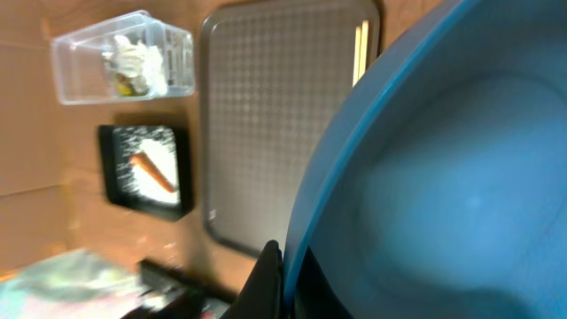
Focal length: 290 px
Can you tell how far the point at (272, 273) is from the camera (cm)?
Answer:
About 7.2 centimeters.
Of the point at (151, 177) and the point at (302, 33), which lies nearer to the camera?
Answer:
Looks like the point at (302, 33).
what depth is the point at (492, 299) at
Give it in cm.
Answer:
The camera is 13.9 centimeters from the point at (492, 299).
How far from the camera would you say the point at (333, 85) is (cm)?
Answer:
Somewhere near 38.8 centimeters.
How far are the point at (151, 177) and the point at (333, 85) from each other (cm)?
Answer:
Roughly 42.2 centimeters in a straight line.
